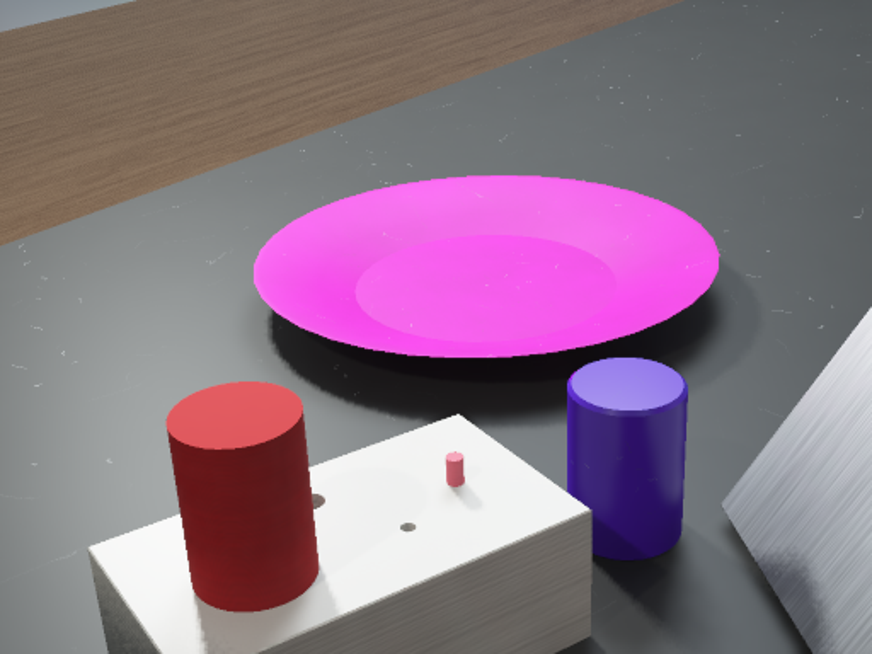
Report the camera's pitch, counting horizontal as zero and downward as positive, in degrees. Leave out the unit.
26
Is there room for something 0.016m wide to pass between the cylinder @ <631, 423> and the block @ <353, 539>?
yes
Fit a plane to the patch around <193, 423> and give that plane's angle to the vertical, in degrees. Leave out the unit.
90
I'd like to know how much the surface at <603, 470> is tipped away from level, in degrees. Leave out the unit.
90
